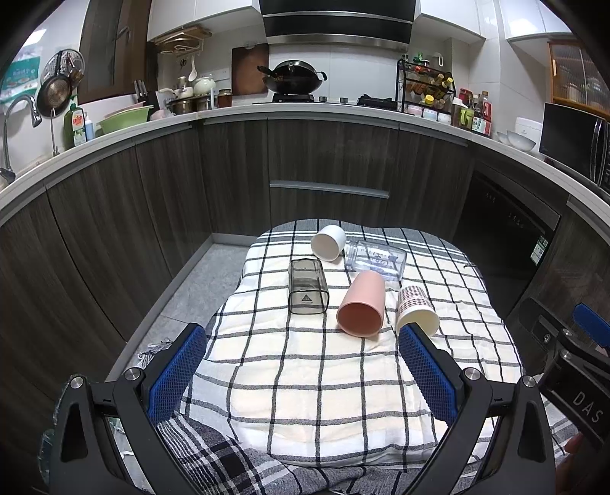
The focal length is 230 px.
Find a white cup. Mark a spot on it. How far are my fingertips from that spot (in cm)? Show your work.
Where the fingertips would meet: pixel (302, 318), depth ≈ 13.1 cm
White cup: pixel (329, 241), depth ≈ 49.6 cm
Forward = object depth − fingertip depth = 49.6 − 13.1 = 36.5 cm
Right of the fingertips ≈ 5.7 cm
Down from the fingertips ≈ -6.9 cm
Straight-line distance = √(forward² + right² + down²) = √(36.5² + 5.7² + (-6.9)²) = 37.6 cm
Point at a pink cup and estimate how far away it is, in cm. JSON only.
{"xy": [361, 312], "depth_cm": 35.8}
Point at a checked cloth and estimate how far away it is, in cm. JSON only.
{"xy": [289, 404], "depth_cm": 26.4}
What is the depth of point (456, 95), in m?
0.935
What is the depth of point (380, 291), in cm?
37.1
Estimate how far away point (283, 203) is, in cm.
118.7
